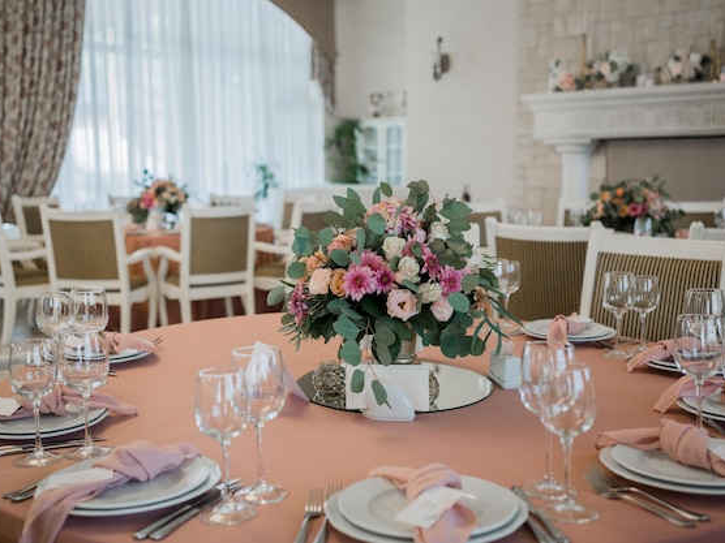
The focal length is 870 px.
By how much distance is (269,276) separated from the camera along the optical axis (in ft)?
20.1

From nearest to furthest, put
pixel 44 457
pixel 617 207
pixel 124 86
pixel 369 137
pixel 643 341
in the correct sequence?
pixel 44 457 < pixel 643 341 < pixel 617 207 < pixel 124 86 < pixel 369 137

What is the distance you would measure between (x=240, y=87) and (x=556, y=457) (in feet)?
31.4

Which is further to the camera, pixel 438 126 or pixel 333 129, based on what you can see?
pixel 333 129

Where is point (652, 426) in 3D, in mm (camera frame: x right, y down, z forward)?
(535, 286, 1605)

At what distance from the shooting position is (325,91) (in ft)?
37.2

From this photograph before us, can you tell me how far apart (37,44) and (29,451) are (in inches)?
310

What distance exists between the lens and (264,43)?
35.0 feet

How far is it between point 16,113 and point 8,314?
128 inches

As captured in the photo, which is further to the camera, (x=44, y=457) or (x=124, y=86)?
(x=124, y=86)

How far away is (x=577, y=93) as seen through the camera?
23.2 ft

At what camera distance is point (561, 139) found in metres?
7.31

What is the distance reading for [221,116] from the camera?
33.9 ft

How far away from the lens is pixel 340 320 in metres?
1.63

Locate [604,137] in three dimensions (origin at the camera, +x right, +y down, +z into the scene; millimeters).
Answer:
(1972, -1095, 7105)

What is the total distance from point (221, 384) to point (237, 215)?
436 centimetres

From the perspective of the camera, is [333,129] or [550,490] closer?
[550,490]

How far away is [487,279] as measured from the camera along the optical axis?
1.77 m

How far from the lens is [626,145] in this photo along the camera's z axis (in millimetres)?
7221

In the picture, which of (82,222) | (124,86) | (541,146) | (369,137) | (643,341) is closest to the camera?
(643,341)

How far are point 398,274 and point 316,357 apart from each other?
1.97 feet

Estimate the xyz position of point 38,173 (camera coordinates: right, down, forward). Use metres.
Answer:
(-3.18, -0.96, 8.59)

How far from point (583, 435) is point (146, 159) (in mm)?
8633
